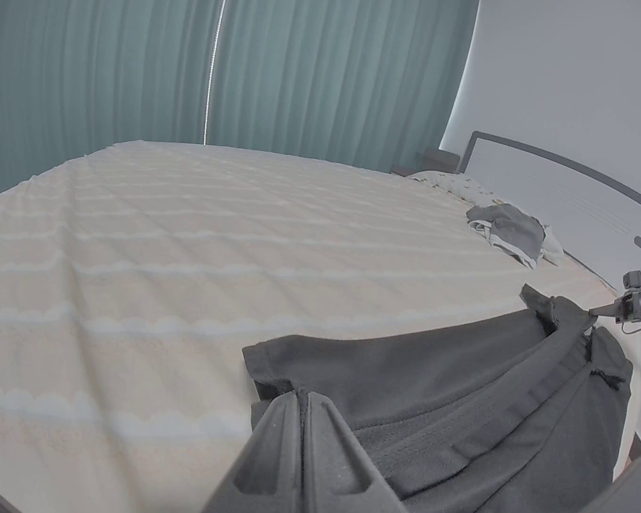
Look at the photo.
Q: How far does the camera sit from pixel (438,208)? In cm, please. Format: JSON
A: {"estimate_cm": 85.4}
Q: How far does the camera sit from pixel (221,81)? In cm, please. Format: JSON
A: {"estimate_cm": 113.7}
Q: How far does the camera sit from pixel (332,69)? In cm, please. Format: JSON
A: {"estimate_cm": 127.5}
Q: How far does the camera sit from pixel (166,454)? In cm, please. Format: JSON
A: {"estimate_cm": 8.8}
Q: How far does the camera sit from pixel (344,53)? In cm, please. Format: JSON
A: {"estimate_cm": 124.6}
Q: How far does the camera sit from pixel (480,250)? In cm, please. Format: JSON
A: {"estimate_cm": 54.9}
